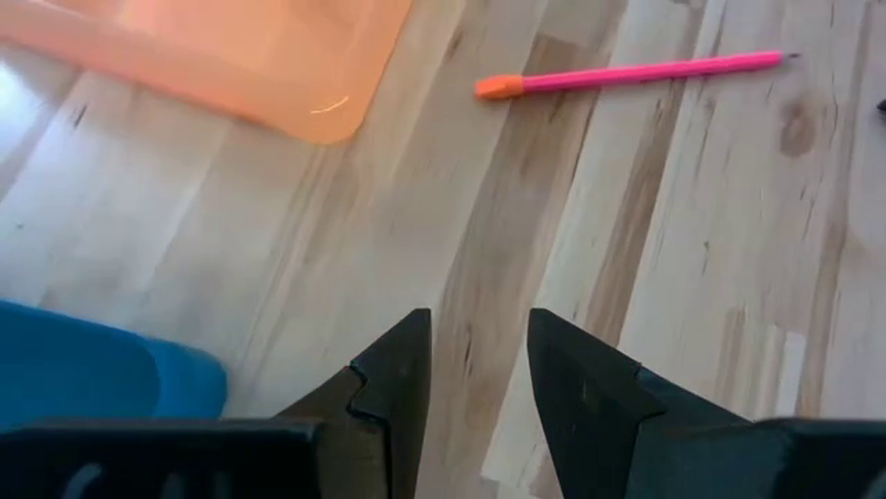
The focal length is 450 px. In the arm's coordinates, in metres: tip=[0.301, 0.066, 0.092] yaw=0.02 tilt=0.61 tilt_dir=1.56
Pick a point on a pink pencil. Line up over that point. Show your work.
Pink pencil: pixel (508, 85)
Going straight down, the gripper lands at: (464, 351)
Offset right in the image: about 0.026 m
Offset up in the image: about 0.138 m
Image right, in the arm's axes = (cos(yaw), sin(yaw)) = (cos(0.02), sin(0.02)) = (1.000, 0.020)
Image up, in the arm's axes = (-sin(yaw), cos(yaw)) = (-0.020, 1.000)
Move = offset right * image right + offset up * image up = 0.026 * (1.000, 0.020) + 0.138 * (-0.020, 1.000) = (0.023, 0.139) m
Target = tip + move = (0.301, 0.066) + (0.023, 0.139) = (0.324, 0.205) m
Length of the move = sqrt(0.023^2 + 0.139^2) = 0.141 m
Lined up before the move (within 0.02 m)? 0.141 >= 0.02, so no
